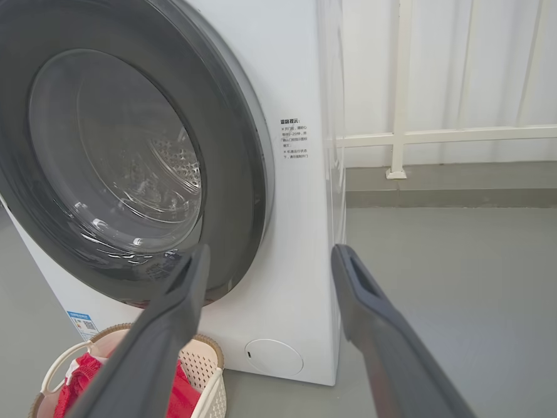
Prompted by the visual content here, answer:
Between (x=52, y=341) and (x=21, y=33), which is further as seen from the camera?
(x=52, y=341)

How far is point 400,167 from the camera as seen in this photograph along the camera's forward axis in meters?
1.124

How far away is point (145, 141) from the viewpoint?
0.422 metres

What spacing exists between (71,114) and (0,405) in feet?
2.043

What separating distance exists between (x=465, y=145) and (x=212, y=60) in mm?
1154

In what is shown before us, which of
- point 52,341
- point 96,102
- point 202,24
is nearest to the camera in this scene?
point 202,24

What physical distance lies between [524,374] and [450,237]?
0.442m

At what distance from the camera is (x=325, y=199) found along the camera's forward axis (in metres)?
0.368

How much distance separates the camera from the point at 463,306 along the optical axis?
0.695 meters

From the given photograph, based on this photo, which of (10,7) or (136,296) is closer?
(10,7)

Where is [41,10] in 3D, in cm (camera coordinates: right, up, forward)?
(-25.2, 21.1, 29.5)

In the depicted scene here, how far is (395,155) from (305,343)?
0.817 m

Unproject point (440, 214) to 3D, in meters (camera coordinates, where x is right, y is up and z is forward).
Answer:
(0.535, -0.016, 1.049)

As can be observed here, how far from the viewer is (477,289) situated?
734 mm

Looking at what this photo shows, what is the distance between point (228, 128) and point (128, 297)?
353 millimetres

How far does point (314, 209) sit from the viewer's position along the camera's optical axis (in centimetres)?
37.4

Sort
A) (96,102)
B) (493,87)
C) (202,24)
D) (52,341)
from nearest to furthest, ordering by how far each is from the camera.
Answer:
(202,24)
(96,102)
(52,341)
(493,87)

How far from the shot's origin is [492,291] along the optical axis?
2.368ft

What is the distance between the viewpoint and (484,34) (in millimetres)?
905

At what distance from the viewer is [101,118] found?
418 millimetres

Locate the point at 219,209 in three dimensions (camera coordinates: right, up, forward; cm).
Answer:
(-7.1, -0.1, 36.2)

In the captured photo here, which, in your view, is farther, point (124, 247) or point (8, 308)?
point (8, 308)

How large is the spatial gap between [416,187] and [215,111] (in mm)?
963
